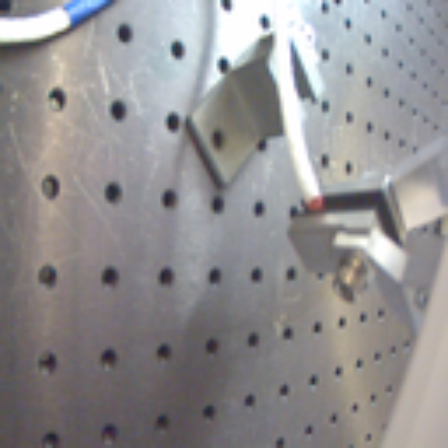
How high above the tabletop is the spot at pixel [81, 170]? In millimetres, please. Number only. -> 0
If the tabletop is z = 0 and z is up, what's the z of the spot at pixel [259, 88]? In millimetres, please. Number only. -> 17
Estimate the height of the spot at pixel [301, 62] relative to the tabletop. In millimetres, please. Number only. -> 28
